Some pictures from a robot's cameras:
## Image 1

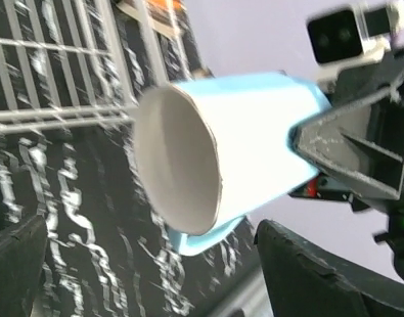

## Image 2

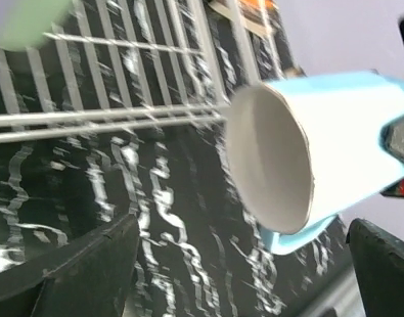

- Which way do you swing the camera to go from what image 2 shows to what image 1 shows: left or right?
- Right.
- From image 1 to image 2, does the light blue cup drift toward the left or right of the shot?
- Right.
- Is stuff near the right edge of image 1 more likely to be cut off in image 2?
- Yes.
